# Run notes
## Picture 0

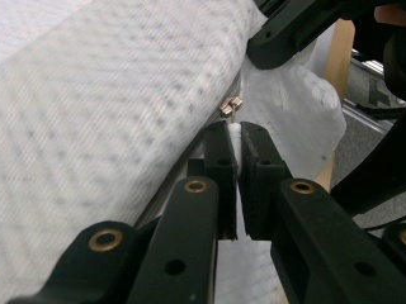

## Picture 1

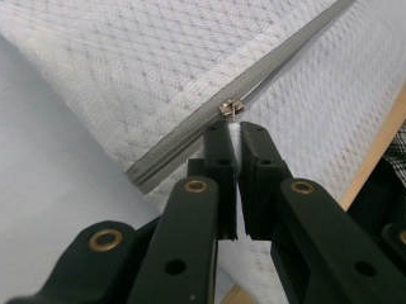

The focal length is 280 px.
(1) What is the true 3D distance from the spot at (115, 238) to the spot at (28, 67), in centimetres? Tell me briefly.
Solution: Close to 11.6cm.
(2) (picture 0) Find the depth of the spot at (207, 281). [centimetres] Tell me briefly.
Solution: Approximately 4.8cm.
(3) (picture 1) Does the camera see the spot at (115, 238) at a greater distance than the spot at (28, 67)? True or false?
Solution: false
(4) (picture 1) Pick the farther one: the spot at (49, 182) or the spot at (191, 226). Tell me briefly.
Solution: My answer is the spot at (49, 182).
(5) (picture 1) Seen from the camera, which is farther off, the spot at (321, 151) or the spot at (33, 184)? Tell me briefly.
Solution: The spot at (321, 151), by depth.
